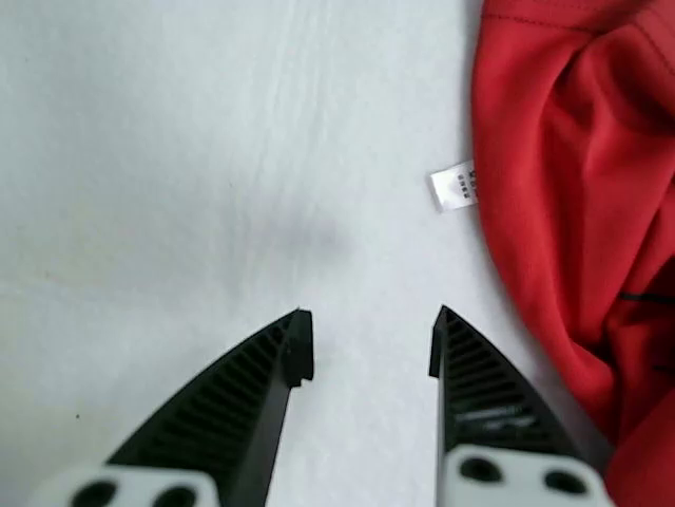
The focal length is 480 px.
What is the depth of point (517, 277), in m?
0.173
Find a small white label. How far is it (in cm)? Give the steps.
Pixel: (456, 186)
Edges: (433, 195), (475, 181)
Size in pixels = sqrt((475 - 433)^2 + (195 - 181)^2) = 44 px
Physical size ≈ 1.7 cm
Depth = focal length * physical size / size in pixels = 480 * 1.7 / 44 = 18.5 cm
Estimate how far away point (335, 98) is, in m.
0.180
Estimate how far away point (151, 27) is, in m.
0.182
